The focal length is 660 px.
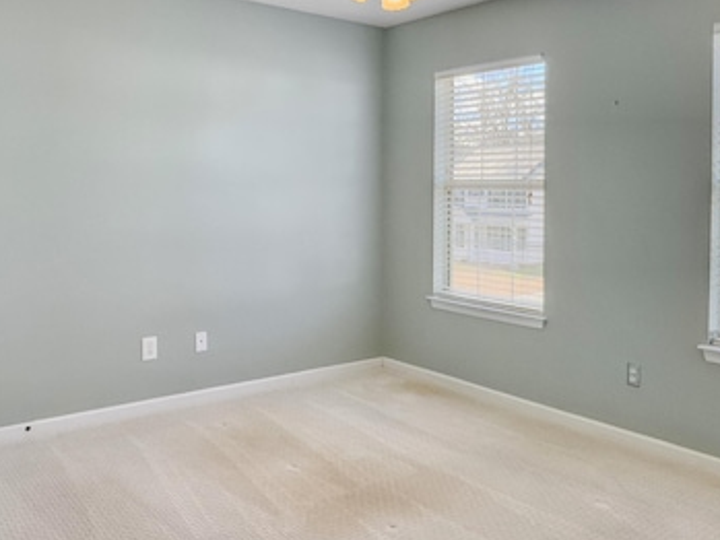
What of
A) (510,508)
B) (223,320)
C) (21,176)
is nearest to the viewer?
(510,508)

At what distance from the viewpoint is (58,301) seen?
12.3 feet

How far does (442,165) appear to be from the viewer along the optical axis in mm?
4572

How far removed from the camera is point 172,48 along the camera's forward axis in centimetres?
394

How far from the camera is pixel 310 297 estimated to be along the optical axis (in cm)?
471

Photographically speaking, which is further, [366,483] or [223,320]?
[223,320]

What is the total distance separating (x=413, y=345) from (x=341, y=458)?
1570 millimetres

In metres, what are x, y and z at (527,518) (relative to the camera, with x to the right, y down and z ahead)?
(0.69, 1.01, 2.84)

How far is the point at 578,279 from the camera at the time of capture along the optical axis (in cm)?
376

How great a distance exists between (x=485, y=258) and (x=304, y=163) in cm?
141

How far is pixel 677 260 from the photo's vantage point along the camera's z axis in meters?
3.30

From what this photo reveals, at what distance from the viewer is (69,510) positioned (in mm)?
2924

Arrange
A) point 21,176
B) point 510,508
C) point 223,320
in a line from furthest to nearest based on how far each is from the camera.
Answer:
point 223,320 > point 21,176 > point 510,508

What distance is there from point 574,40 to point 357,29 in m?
1.71

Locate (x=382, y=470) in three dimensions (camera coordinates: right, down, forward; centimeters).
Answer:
(11, 95, 330)

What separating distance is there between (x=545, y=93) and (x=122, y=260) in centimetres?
269

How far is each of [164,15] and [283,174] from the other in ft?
4.13

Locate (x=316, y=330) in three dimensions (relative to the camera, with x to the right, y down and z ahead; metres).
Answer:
(-0.30, 0.41, 4.77)

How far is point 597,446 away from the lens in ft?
11.8

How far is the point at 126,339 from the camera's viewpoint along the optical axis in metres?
3.99

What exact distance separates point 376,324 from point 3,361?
250cm

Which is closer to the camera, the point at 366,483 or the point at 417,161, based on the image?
the point at 366,483

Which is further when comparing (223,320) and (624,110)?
(223,320)
